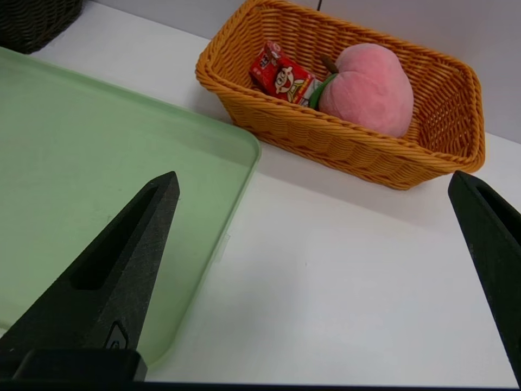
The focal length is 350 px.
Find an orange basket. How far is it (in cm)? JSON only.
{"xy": [439, 137], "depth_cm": 41.0}
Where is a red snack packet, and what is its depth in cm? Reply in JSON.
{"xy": [290, 83], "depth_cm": 39.8}
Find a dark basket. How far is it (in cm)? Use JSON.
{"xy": [17, 25], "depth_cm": 39.2}
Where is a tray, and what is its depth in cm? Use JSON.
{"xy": [80, 139], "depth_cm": 36.6}
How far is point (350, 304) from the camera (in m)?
0.32
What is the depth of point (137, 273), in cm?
8.2
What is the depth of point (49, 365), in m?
0.06
